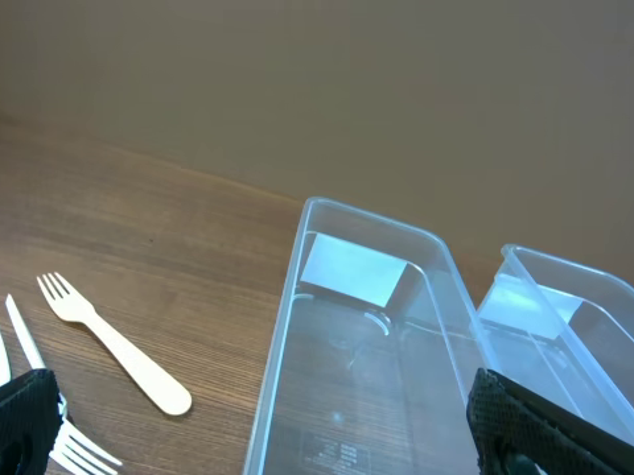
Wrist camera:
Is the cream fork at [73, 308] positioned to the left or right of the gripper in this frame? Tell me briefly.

Hmm, left.

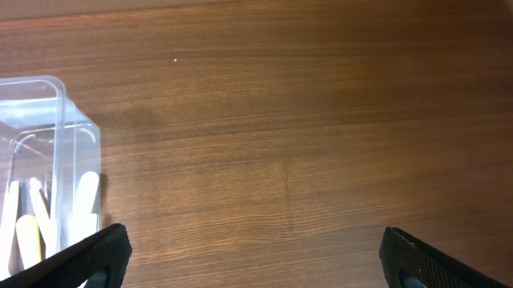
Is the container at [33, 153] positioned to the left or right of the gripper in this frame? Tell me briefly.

Hmm, left.

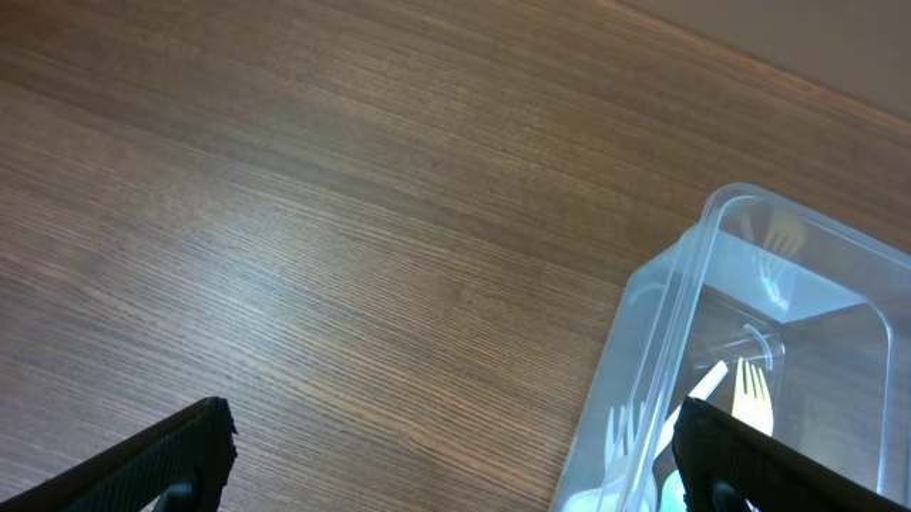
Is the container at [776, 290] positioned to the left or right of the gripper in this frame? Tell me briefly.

Hmm, right.

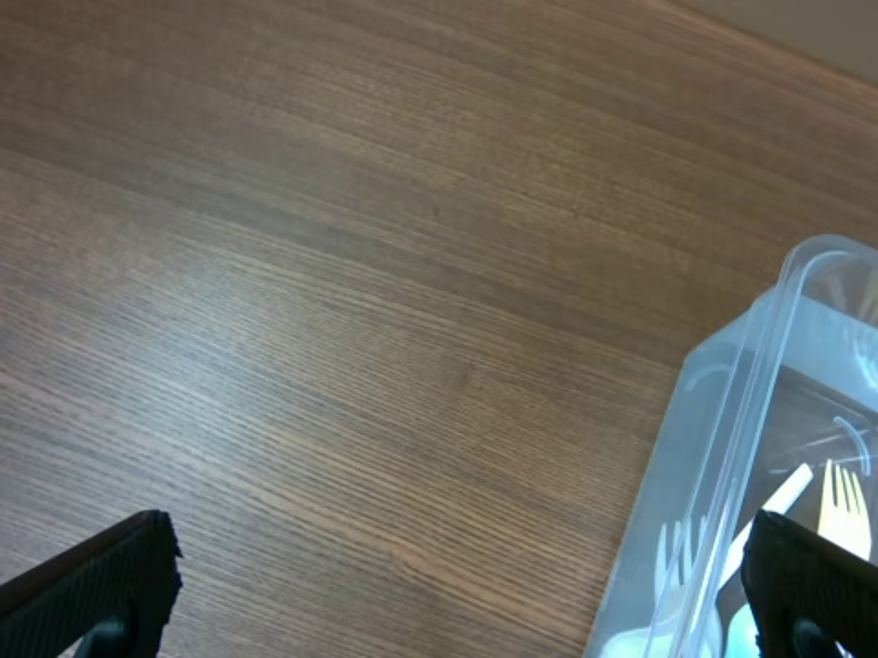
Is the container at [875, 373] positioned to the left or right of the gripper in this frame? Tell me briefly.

Hmm, right.

